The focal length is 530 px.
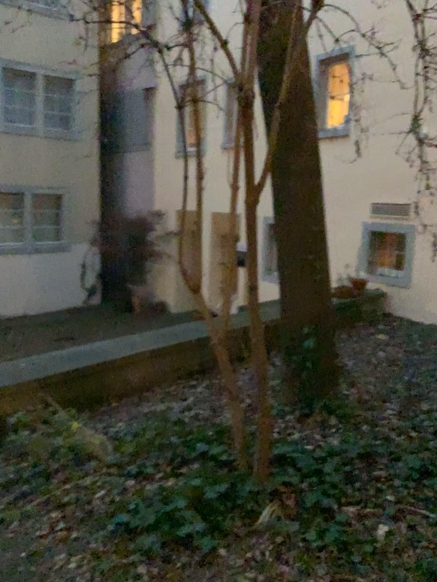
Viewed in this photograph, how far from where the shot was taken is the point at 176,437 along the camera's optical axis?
324 centimetres

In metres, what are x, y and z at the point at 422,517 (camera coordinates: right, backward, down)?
(0.95, -2.50, 1.05)

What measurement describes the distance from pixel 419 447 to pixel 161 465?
1.44m

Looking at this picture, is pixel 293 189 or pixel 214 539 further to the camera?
pixel 293 189

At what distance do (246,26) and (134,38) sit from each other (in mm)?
1330

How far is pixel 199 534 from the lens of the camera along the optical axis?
233 centimetres

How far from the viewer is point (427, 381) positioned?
3.96 m

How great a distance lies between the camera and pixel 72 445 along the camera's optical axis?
3206mm

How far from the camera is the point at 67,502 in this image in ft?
8.80

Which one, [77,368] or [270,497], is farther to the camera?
[77,368]

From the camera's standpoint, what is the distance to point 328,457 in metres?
2.82

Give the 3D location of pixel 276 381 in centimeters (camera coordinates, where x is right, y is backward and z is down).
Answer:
(38, -354, 60)

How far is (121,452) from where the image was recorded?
3.09m

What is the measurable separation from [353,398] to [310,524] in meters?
1.02

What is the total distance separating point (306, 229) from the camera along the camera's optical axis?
3.47 metres

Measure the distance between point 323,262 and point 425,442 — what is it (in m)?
1.25

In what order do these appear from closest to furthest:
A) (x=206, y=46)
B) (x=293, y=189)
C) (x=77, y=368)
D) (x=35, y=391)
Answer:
(x=206, y=46) → (x=293, y=189) → (x=35, y=391) → (x=77, y=368)

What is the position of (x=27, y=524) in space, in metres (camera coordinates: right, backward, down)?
(-0.90, -2.51, 1.10)

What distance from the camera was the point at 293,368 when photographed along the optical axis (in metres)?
3.58

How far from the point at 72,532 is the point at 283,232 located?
6.94 feet

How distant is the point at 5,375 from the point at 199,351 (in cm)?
168

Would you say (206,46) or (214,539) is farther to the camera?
(206,46)

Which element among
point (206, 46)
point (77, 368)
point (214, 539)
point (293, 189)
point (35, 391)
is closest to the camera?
point (214, 539)
